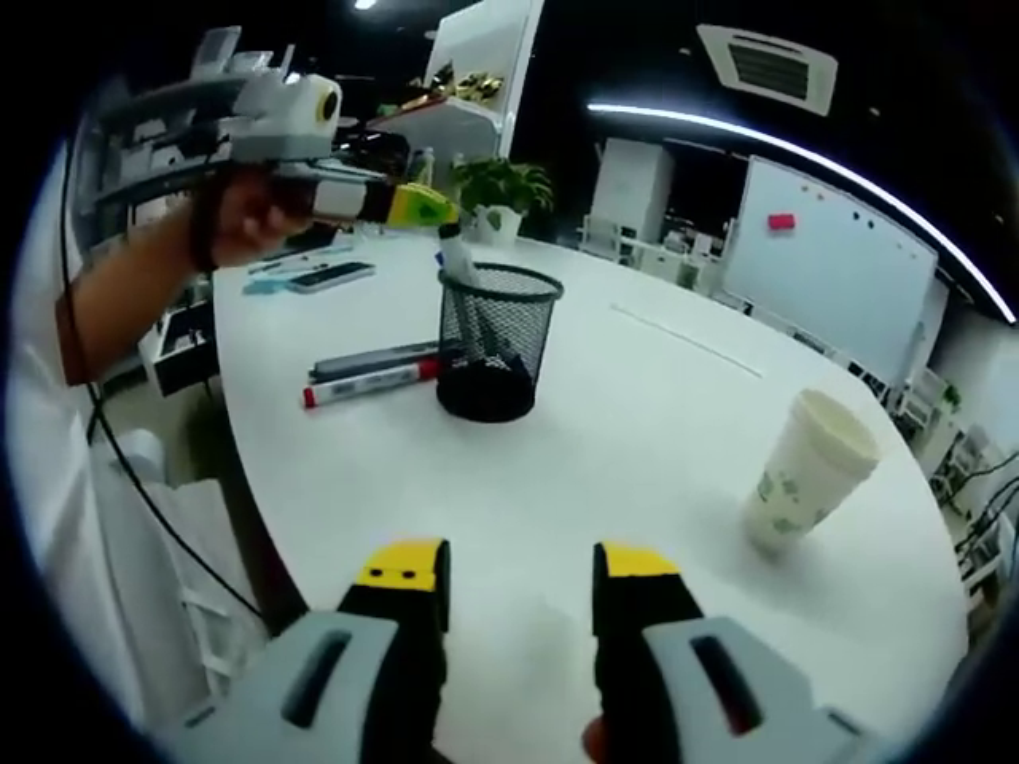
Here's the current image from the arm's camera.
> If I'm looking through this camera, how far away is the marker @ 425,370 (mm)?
274 mm
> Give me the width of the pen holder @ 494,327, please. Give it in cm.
7.2 cm
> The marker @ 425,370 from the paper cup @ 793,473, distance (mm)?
278 mm
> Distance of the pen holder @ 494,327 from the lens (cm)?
20.4 cm
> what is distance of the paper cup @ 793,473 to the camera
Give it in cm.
13.9 cm
